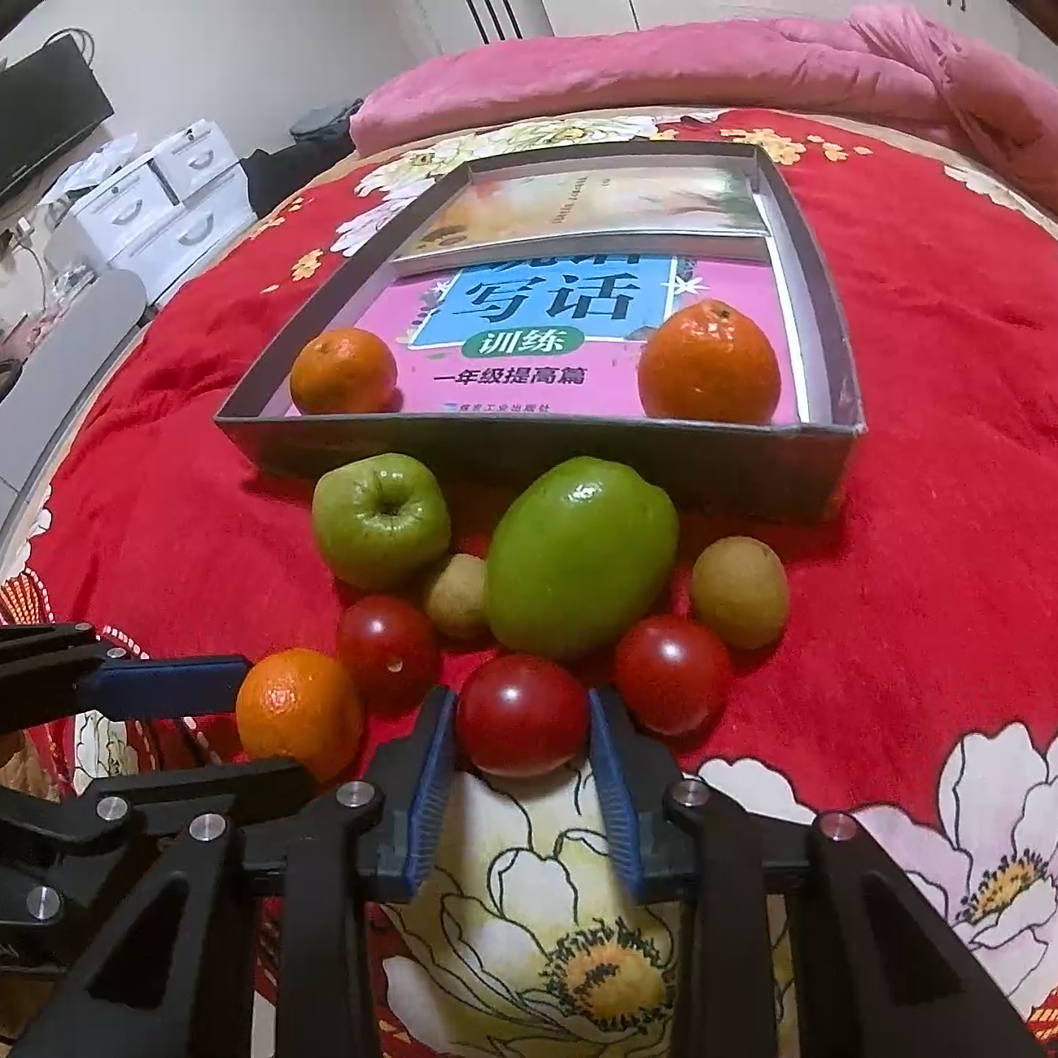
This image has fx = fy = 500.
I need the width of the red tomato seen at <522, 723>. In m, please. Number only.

0.030

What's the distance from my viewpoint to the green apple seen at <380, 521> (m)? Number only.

0.125

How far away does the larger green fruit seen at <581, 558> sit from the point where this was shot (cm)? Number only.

11.0

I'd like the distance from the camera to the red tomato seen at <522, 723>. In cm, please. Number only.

10.2

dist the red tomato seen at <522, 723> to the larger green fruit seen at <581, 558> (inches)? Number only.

1.5

